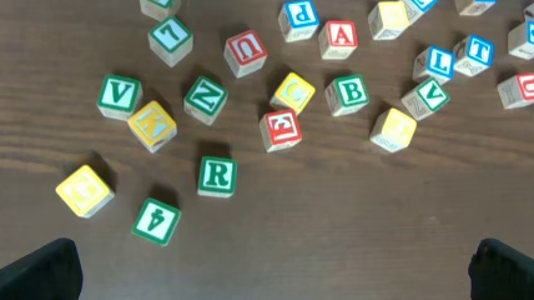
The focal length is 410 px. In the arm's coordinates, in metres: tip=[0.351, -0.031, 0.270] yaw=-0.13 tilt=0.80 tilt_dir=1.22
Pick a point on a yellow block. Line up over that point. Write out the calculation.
Yellow block: pixel (85, 190)
Spot straight below the gripper: (200, 255)
Gap right in the image ≈ -0.095 m
Gap up in the image ≈ 0.047 m
Image right, in the arm's axes = (cos(yaw), sin(yaw)) = (cos(-0.13), sin(-0.13)) = (0.992, -0.130)
Image up, in the arm's axes = (-sin(yaw), cos(yaw)) = (0.130, 0.992)
Move = gap right · image right + gap up · image up = -0.095 · (0.992, -0.130) + 0.047 · (0.130, 0.992) = (-0.088, 0.059) m
Target = tip + move = (0.351, -0.031) + (-0.088, 0.059) = (0.263, 0.028) m
Length of the move = √((-0.088)² + 0.059²) = 0.106 m
Already lined up (within 0.02 m)? 0.106 ≥ 0.02, so no
